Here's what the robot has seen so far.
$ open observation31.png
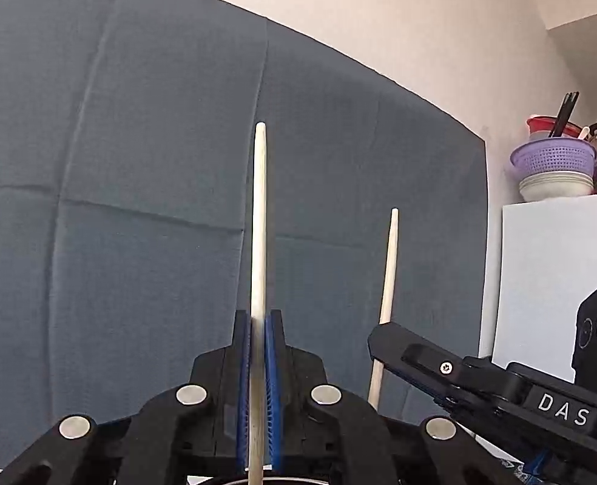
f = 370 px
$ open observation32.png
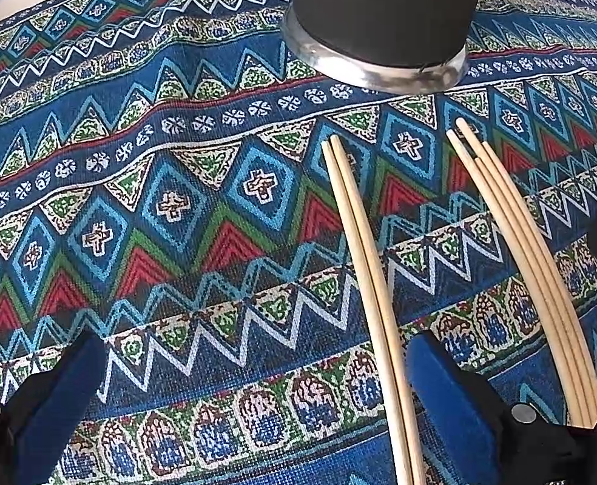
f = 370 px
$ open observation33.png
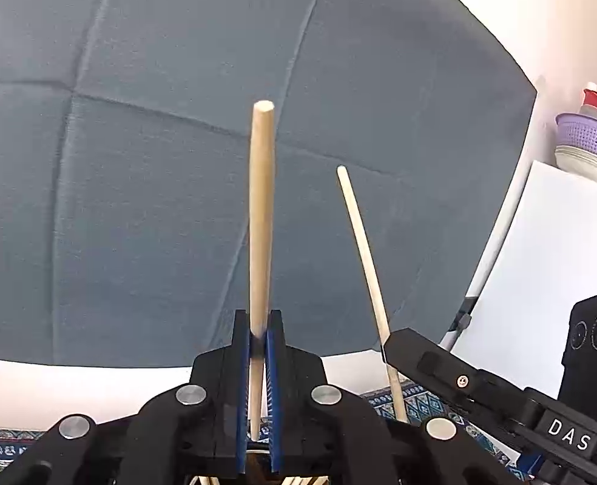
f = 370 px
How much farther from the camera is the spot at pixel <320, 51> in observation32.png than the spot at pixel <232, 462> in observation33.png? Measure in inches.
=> 4.5 inches.
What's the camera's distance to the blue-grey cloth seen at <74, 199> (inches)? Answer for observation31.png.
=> 12.7 inches.
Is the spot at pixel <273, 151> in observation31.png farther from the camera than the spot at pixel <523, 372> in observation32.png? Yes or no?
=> Yes.
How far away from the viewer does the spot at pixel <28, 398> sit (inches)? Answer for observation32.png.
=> 2.6 inches.
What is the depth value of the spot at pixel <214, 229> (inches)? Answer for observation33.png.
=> 15.5 inches.
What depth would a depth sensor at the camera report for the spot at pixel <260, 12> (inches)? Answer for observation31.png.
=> 18.0 inches.
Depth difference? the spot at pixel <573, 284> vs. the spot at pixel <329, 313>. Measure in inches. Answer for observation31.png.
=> 5.7 inches.
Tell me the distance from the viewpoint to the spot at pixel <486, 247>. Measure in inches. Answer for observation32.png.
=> 5.8 inches.
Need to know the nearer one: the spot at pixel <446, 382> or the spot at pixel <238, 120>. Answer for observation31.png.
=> The spot at pixel <446, 382>.
